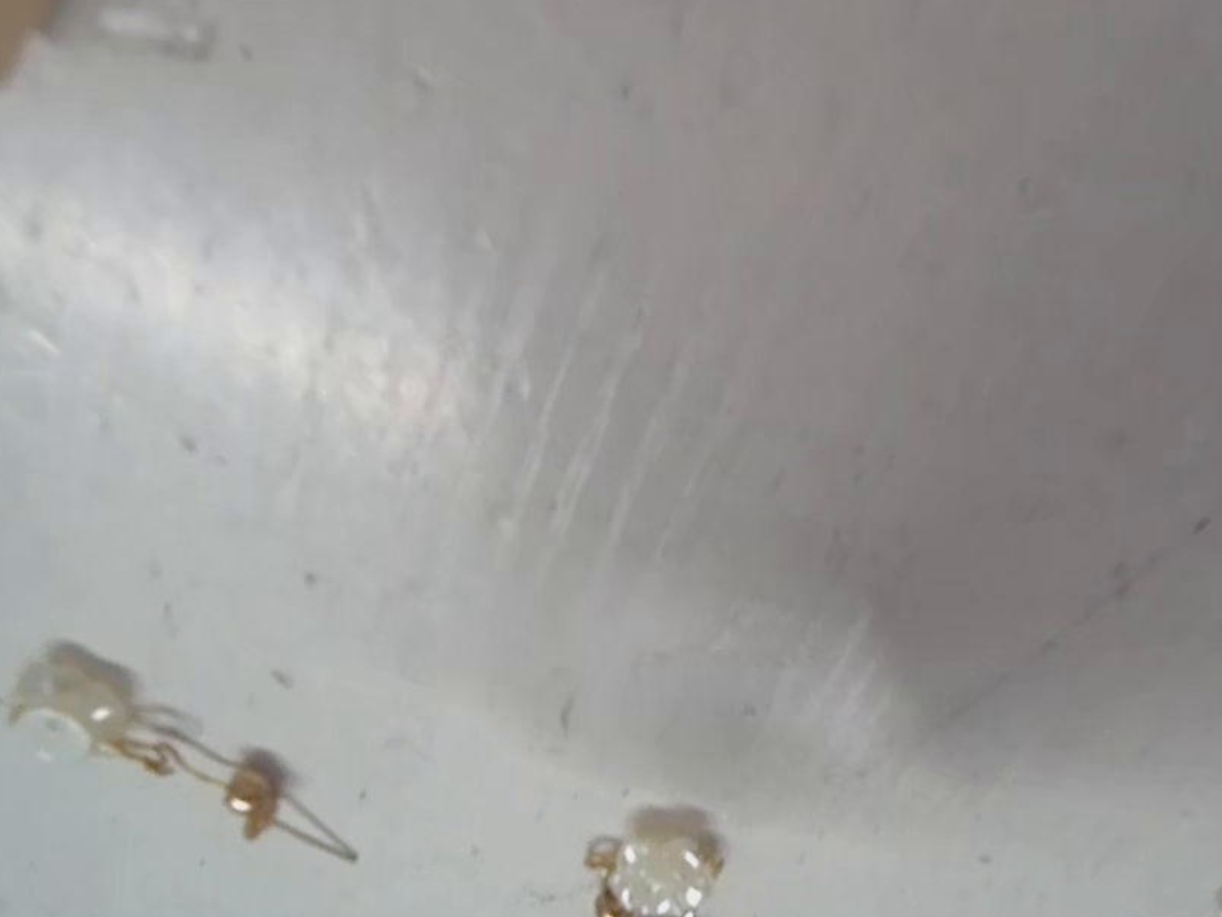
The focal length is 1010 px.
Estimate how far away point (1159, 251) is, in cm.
8.8
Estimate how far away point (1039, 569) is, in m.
0.104
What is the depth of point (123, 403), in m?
0.094
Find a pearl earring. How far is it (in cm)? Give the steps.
Location: (73, 687)
Edges: (21, 673), (323, 820)
Apparent size = sqrt((323 - 21)^2 + (820 - 673)^2) = 336 px
Real size: about 3.6 cm
Depth = focal length * real size / apparent size = 1010 * 3.6 / 336 = 10.8 cm
